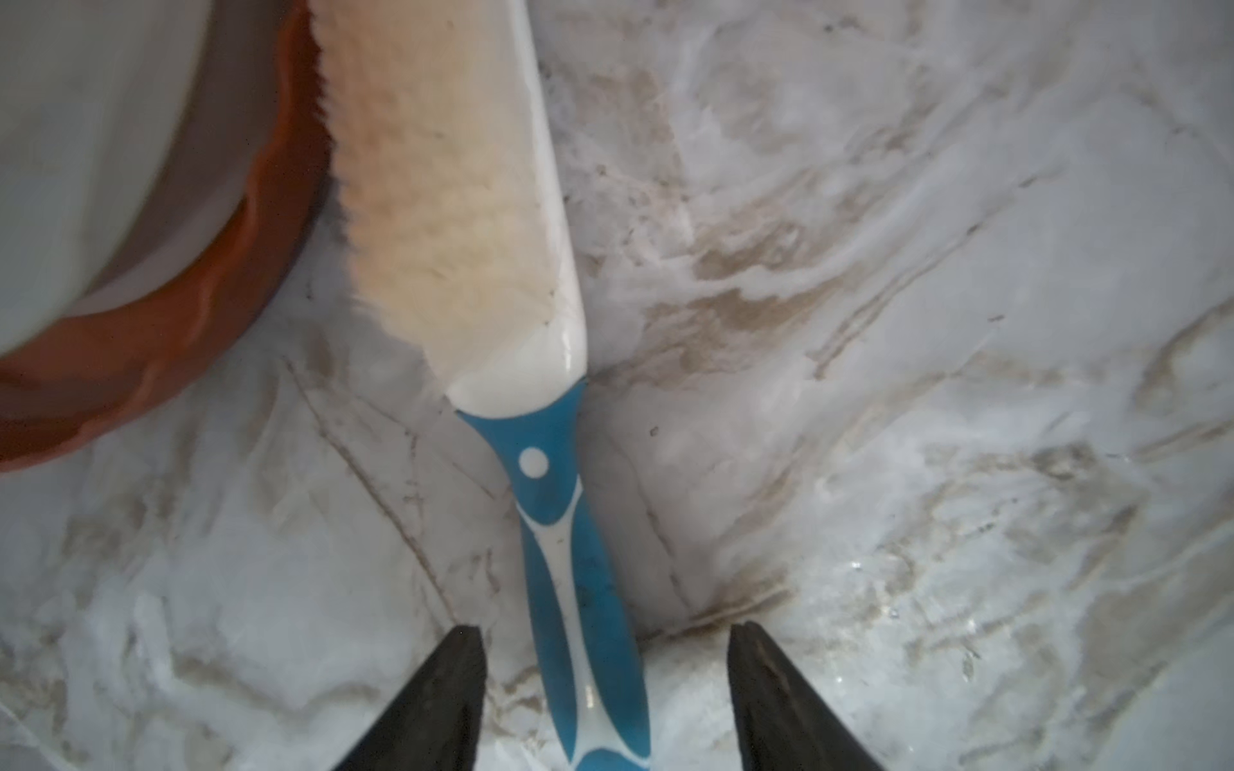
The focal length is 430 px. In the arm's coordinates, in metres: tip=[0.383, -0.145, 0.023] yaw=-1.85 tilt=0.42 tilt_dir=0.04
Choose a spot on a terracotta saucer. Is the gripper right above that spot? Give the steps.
Terracotta saucer: at (105, 389)
Where the gripper would land: (609, 644)
Gap right in the picture ≈ -0.117 m
Gap up in the picture ≈ 0.054 m
Picture right, in the arm's axes = (cos(yaw), sin(yaw)) = (cos(-1.85), sin(-1.85)) = (-0.276, -0.961)
Picture up, in the arm's axes = (-sin(yaw), cos(yaw)) = (0.961, -0.276)
Move = gap right × picture right + gap up × picture up = -0.117 × (-0.276, -0.961) + 0.054 × (0.961, -0.276) = (0.084, 0.098) m
New position = tip + move = (0.383, -0.145) + (0.084, 0.098) = (0.467, -0.047) m
Length of the move = √(0.084² + 0.098²) = 0.129 m
Lined up (within 0.02 m)? 0.129 ≥ 0.02, so no
